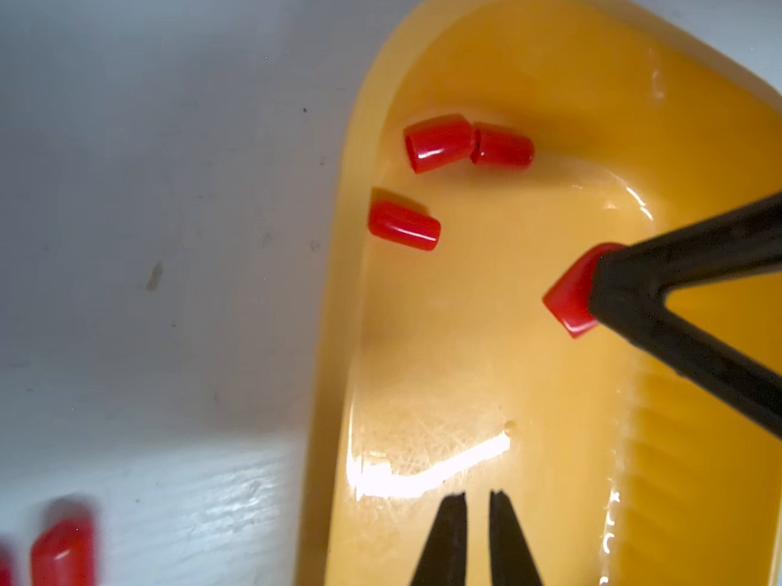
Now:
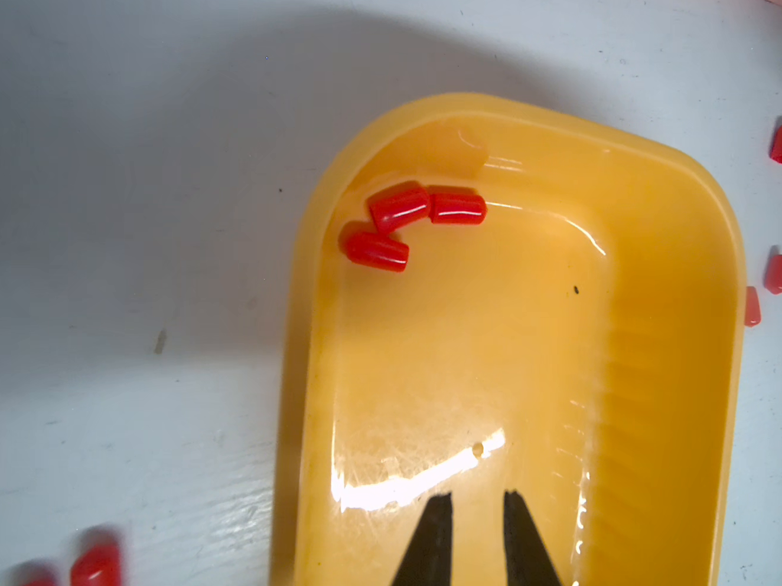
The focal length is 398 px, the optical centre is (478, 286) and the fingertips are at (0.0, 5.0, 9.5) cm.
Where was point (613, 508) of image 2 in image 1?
[651, 501]
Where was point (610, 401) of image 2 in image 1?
[651, 383]
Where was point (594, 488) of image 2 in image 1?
[628, 478]
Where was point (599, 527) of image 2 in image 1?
[633, 521]
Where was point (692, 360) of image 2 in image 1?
[756, 334]
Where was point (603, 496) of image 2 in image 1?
[639, 486]
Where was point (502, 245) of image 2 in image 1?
[546, 203]
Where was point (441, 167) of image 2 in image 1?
[489, 100]
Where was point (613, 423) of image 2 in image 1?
[654, 407]
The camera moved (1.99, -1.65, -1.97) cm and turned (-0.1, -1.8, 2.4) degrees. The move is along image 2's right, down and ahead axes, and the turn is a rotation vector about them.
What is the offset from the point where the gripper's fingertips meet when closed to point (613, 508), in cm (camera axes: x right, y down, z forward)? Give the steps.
In image 1: (651, 501)
Lens distortion: small
Corrected for the turn = (651, 501) rotated by (0.1, 1.8, -2.4) degrees = (675, 495)
Parallax in x = 675 - 613 = 62 px
Pixels from centre = 675 - 478 = 197 px
Depth = (focal length · move right - pixels from centre · move ahead) / parallax = (398 · 1.99 - 197 · (-1.97)) / 62 = (792.02 - (-388.09)) / 62 = 1180.11 / 62 = 19.0 cm
Right of the camera ≈ 6.5 cm
Down from the camera ≈ 10.0 cm
Offset = (right, down, depth) - fingertips = (6.5, 10.0, 19.0) - (0.0, 5.0, 9.5) = (6.5, 5.0, 9.5) cm
Between the fingers? no
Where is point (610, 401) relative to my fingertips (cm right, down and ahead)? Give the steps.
In image 1: (651, 383)
Lens distortion: small
Corrected for the turn = (651, 383) rotated by (0.1, 1.8, -2.4) degrees = (670, 376)
Parallax in x = 670 - 610 = 60 px
Pixels from centre = 670 - 478 = 192 px
Depth = (focal length · move right - pixels from centre · move ahead) / parallax = (398 · 1.99 - 192 · (-1.97)) / 60 = (792.02 - (-378.24)) / 60 = 1170.26 / 60 = 19.5 cm
Right of the camera ≈ 6.5 cm
Down from the camera ≈ 5.3 cm
Offset = (right, down, depth) - fingertips = (6.5, 5.3, 19.5) - (0.0, 5.0, 9.5) = (6.5, 0.3, 10.0) cm
Between the fingers? no
